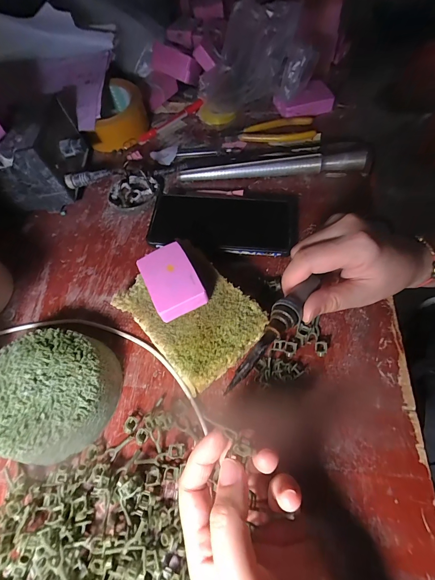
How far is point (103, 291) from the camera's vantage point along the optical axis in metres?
0.325

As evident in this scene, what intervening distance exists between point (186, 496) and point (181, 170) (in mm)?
363

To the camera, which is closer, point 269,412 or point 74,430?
point 74,430

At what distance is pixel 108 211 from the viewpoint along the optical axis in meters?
0.385

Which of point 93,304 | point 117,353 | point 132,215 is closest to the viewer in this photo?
point 117,353

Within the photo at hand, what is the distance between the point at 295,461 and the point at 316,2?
597 millimetres

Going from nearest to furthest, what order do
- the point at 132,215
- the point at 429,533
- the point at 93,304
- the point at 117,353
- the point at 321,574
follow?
the point at 321,574, the point at 429,533, the point at 117,353, the point at 93,304, the point at 132,215

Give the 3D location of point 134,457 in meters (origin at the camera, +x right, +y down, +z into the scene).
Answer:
(-0.068, 0.137, 0.237)

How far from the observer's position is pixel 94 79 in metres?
0.434

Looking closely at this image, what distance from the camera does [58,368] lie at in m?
0.239

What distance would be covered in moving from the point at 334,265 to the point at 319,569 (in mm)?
192

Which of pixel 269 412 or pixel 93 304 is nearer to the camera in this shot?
pixel 269 412

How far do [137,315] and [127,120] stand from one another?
0.326 meters

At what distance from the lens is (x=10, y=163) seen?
1.089 feet

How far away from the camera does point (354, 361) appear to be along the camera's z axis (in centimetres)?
26.3

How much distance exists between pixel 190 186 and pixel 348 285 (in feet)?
0.869

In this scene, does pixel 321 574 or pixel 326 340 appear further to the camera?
pixel 326 340

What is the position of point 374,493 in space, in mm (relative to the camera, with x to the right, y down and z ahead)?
(118, 154, 214)

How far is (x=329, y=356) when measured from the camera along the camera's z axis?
26.9 cm

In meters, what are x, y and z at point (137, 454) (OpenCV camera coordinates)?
(-0.066, 0.136, 0.238)

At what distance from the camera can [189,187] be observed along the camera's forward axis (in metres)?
0.406

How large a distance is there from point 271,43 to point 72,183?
0.286 meters

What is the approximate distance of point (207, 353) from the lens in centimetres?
23.9
